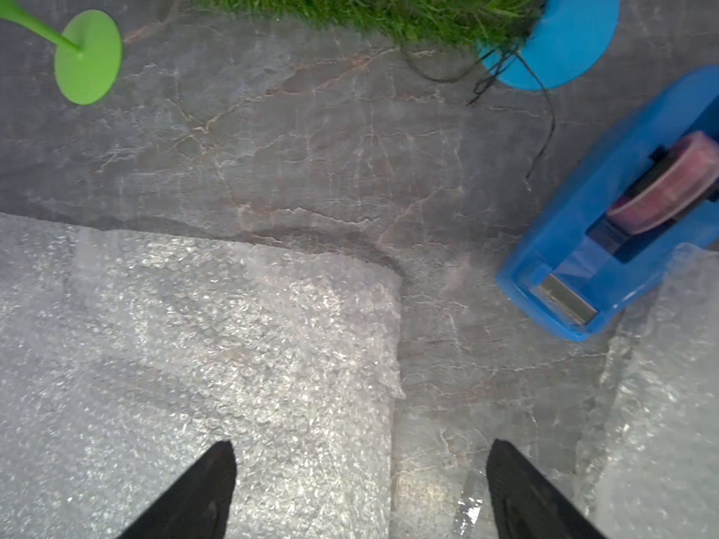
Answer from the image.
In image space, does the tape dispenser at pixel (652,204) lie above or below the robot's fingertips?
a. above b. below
a. above

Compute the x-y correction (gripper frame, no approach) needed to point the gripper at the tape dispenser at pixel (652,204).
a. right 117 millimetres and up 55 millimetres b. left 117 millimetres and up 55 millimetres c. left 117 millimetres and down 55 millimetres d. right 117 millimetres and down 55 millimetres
a. right 117 millimetres and up 55 millimetres

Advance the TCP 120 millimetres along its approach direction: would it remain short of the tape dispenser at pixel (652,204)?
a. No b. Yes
a. No

